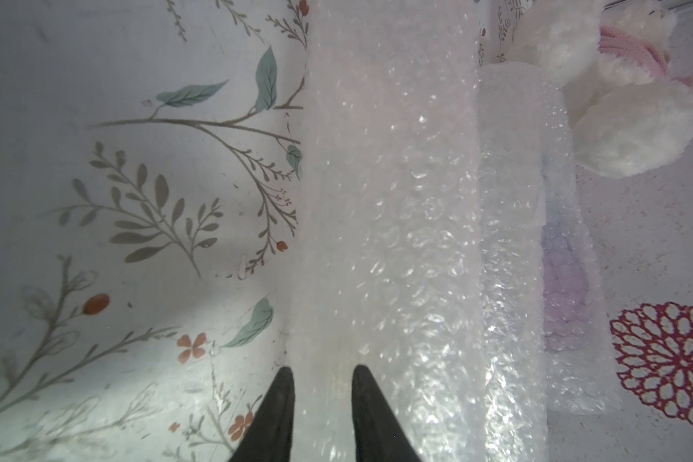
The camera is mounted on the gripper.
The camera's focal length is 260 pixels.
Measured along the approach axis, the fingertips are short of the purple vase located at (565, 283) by 9.0 cm.
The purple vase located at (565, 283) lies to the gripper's right.
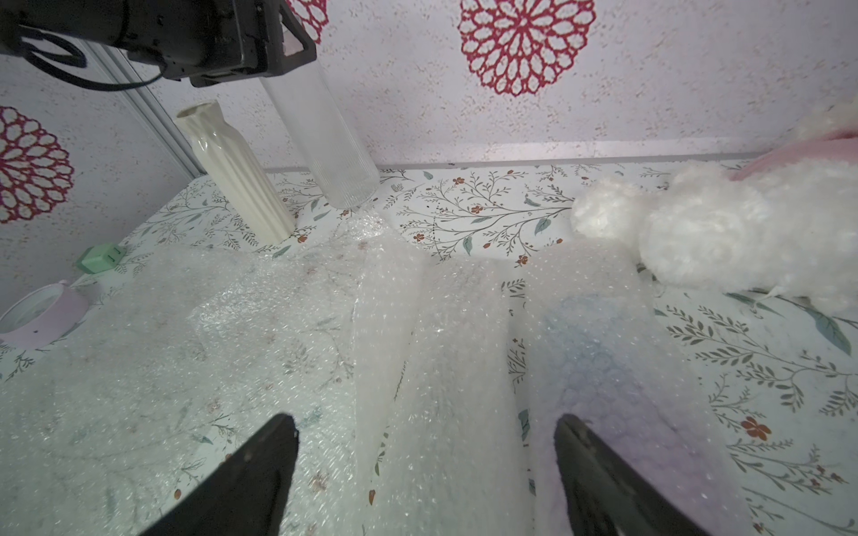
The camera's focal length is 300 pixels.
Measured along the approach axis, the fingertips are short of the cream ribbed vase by 32.1 cm.
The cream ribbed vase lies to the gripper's left.
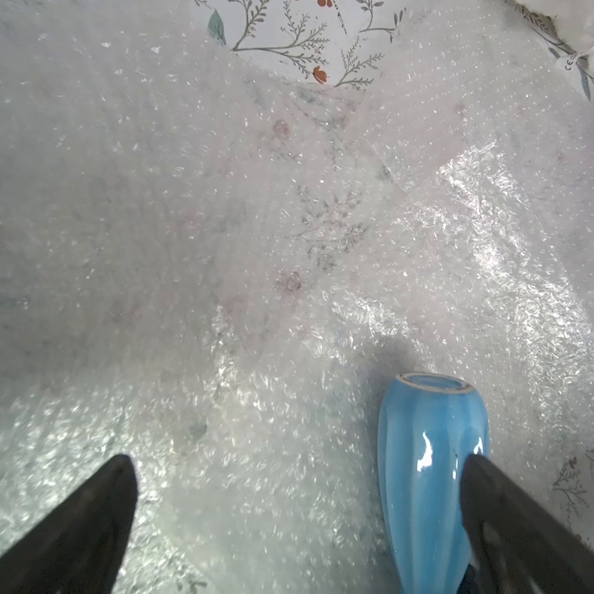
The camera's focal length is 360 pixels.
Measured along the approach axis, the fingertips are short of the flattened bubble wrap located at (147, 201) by 12.3 cm.
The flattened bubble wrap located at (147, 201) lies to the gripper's left.
